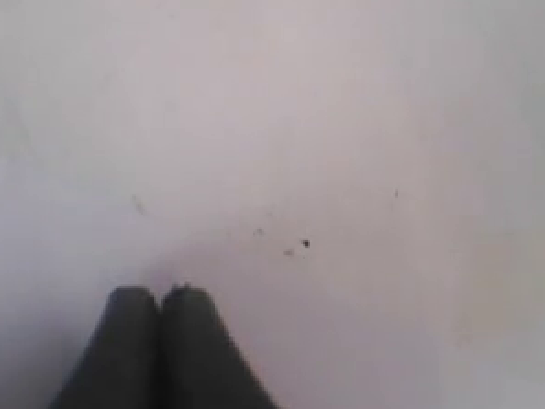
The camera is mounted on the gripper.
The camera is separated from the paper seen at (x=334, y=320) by 0.159 metres.
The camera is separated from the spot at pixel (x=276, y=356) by 0.149 metres.
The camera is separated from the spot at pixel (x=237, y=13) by 0.147 metres.
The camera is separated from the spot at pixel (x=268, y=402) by 0.092 metres.
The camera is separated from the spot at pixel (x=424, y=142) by 0.180 metres.
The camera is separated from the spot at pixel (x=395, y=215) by 0.172 metres.
